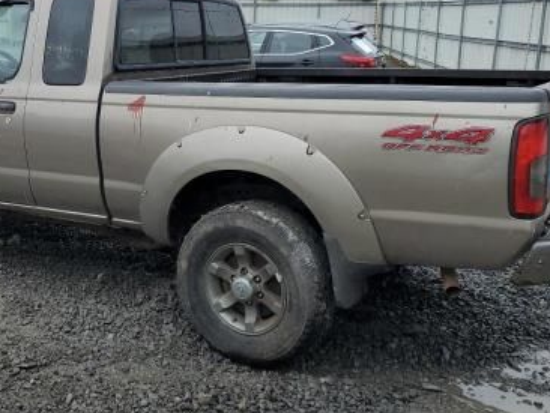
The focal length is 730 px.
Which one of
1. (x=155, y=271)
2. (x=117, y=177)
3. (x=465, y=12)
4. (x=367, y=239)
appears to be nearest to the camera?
(x=367, y=239)

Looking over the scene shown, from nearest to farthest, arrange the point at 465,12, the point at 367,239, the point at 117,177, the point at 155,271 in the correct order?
the point at 367,239
the point at 117,177
the point at 155,271
the point at 465,12

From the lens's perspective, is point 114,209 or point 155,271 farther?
point 155,271

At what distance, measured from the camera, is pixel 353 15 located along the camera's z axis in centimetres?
3148

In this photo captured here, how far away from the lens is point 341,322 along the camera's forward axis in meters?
4.52

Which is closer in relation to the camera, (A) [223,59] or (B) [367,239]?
(B) [367,239]

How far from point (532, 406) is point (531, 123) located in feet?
4.75

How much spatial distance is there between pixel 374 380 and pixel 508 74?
7.51 feet

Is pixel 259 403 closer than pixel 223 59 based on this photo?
Yes

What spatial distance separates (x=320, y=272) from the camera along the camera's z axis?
3.67m

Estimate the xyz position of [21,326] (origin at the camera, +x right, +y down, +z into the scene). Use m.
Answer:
(-1.52, 0.72, 4.32)

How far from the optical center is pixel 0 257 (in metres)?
5.46

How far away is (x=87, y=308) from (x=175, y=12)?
2018 millimetres

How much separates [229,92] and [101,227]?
132 centimetres

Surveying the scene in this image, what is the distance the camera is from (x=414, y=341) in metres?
4.34

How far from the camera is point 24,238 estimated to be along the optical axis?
5.85 m

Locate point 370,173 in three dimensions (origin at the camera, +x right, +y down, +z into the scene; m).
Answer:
(0.43, -0.15, 3.40)

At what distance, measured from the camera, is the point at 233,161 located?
12.2ft

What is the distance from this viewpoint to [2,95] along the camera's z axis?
4460 mm

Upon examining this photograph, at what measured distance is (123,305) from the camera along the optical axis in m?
4.66

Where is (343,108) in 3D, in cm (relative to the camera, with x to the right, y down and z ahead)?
(32, -46, 345)

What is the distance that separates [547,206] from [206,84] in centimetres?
177

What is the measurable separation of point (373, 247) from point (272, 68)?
2.65m
